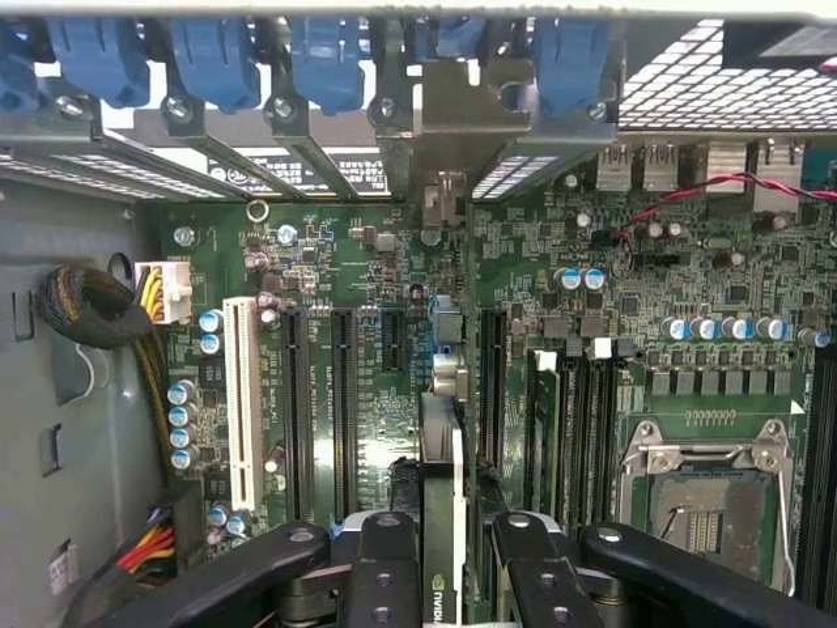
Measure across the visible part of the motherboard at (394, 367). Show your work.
Physical size ≈ 27.4 cm
Edges: (169, 353), (810, 393)
Size in the image = √((810 − 169)² + (393 − 353)²) = 642 px
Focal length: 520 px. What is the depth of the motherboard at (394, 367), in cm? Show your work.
Depth = focal length × physical size ÷ size in the image = 520 × 27.4 ÷ 642 = 22.2 cm
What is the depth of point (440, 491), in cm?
12.7
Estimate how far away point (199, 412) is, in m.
0.21
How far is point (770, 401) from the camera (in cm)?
22.0
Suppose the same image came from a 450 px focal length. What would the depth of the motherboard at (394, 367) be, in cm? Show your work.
Depth = focal length × physical size ÷ size in the image = 450 × 27.4 ÷ 642 = 19.2 cm
